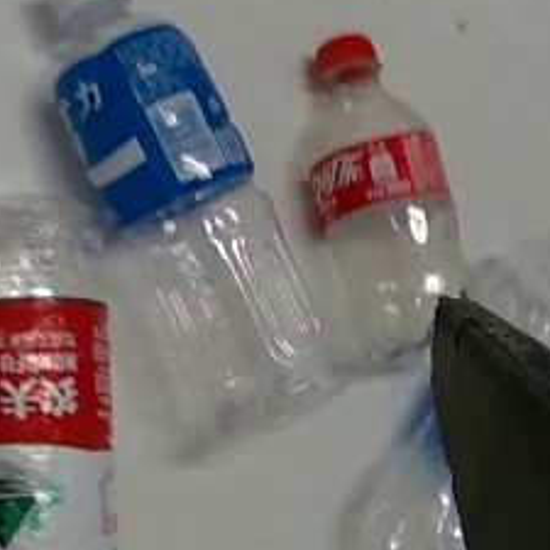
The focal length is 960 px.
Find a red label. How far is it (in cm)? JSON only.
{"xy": [353, 177], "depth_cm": 43.6}
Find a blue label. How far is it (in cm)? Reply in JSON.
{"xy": [157, 140], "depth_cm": 37.2}
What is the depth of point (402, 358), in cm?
47.0
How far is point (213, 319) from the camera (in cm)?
43.0
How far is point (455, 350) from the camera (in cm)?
13.5
